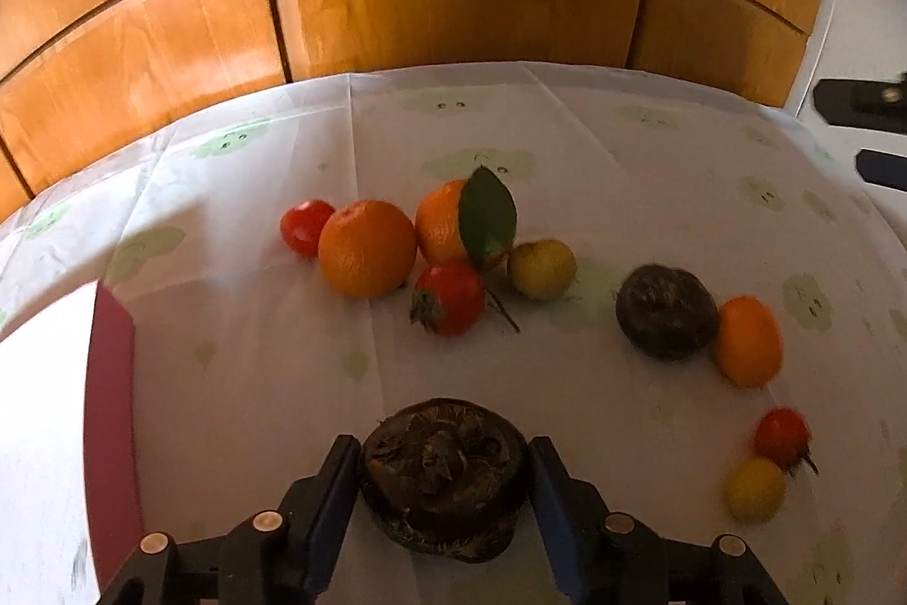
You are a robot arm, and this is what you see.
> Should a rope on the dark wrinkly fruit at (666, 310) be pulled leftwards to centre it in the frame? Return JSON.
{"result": "yes"}
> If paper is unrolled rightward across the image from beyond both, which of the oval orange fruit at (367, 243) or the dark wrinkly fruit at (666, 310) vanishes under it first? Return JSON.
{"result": "the oval orange fruit"}
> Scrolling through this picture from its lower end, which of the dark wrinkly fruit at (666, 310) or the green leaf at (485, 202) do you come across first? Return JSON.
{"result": "the dark wrinkly fruit"}
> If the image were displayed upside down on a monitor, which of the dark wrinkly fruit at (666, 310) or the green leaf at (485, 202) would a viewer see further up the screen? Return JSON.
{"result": "the dark wrinkly fruit"}
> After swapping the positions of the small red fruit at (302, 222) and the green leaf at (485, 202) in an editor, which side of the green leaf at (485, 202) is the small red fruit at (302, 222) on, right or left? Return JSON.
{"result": "right"}
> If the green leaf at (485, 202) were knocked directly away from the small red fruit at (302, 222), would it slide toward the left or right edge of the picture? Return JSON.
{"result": "right"}
